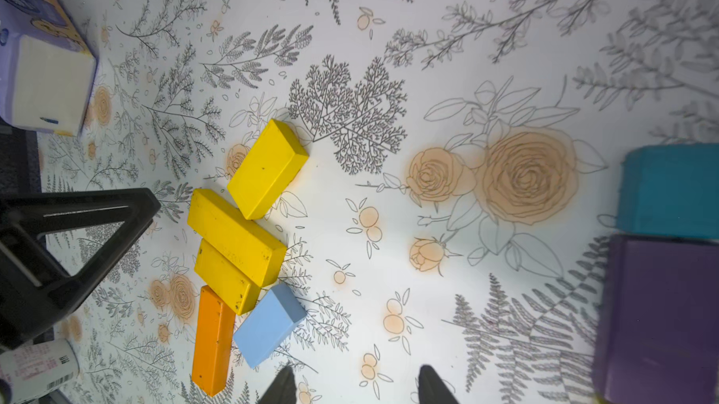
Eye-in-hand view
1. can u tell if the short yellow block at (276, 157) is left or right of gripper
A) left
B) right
A
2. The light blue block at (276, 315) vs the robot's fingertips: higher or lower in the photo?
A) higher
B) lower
A
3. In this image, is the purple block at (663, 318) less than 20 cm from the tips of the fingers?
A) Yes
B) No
A
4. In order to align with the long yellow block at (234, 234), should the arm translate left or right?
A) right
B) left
B
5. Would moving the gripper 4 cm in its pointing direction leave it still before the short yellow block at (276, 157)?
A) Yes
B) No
A
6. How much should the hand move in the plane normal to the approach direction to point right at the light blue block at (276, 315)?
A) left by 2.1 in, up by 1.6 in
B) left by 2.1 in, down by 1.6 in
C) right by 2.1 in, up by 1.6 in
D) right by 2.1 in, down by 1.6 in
B
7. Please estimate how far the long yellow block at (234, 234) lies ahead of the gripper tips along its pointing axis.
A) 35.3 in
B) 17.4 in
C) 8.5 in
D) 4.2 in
D
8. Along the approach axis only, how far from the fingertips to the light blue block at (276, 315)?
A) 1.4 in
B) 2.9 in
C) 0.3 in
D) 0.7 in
B
